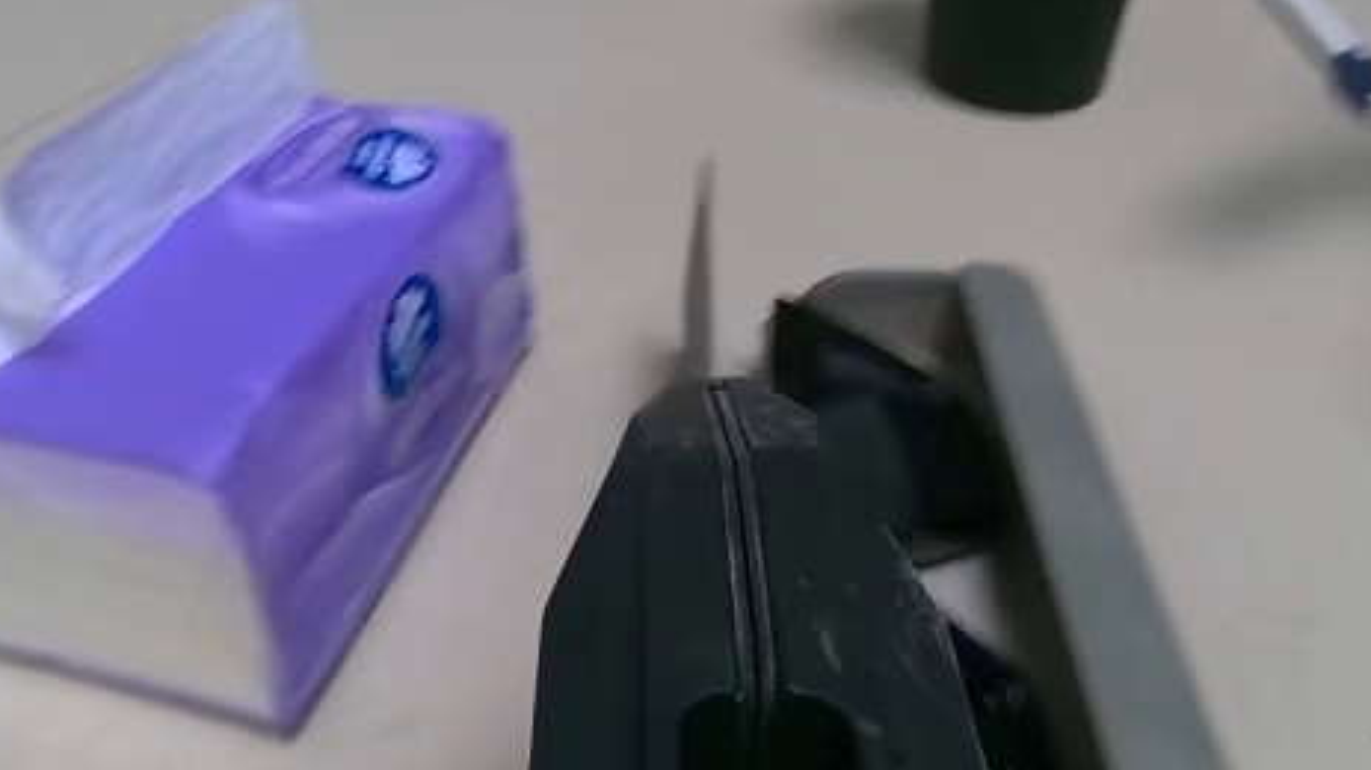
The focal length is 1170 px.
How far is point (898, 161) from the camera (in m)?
0.380
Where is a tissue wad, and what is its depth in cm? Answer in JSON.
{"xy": [170, 507], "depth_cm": 18.0}
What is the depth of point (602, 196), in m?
0.371
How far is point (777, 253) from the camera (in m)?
0.339
